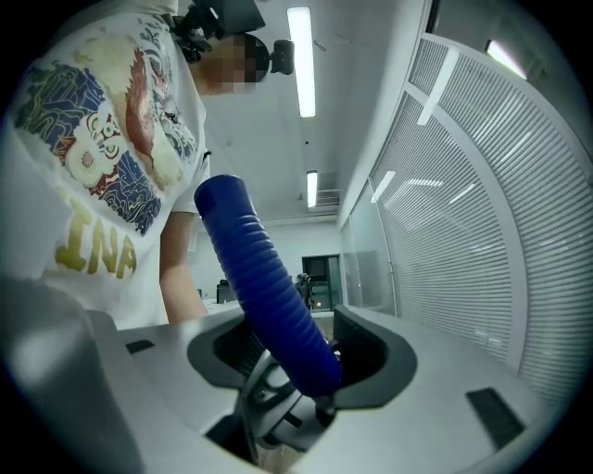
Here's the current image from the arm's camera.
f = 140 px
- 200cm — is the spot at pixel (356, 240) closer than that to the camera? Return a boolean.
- False
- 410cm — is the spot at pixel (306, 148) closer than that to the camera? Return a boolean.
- True
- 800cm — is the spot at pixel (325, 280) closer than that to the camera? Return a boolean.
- True
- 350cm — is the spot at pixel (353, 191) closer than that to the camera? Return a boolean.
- True
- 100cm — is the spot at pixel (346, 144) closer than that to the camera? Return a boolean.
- False
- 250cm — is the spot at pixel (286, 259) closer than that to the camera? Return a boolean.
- False
